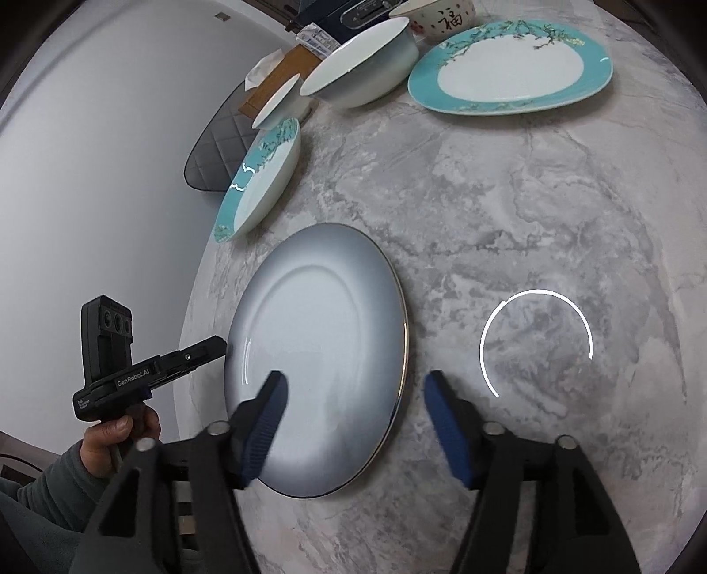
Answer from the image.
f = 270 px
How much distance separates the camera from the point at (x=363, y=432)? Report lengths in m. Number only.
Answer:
0.136
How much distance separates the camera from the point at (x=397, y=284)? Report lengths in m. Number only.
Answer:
0.151
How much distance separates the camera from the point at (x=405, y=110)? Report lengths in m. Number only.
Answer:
0.203
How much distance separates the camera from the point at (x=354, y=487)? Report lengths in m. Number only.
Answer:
0.139
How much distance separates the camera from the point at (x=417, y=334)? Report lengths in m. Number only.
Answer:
0.142
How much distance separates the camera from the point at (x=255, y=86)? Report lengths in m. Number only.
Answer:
0.445
